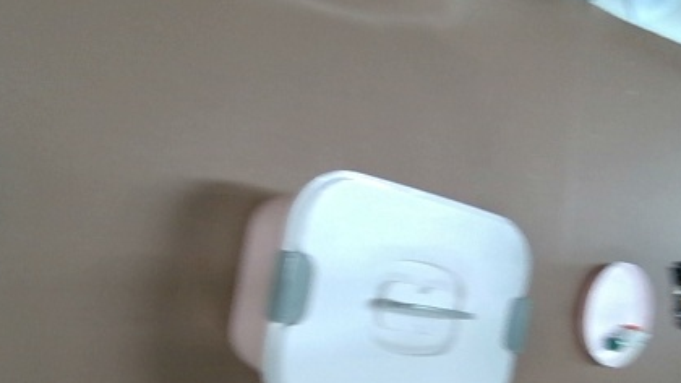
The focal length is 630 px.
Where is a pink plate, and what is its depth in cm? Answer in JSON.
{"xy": [616, 315], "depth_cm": 110.0}
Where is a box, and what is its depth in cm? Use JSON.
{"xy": [396, 296], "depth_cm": 63.8}
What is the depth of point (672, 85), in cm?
115.3
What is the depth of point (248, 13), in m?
0.688
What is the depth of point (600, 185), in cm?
105.9
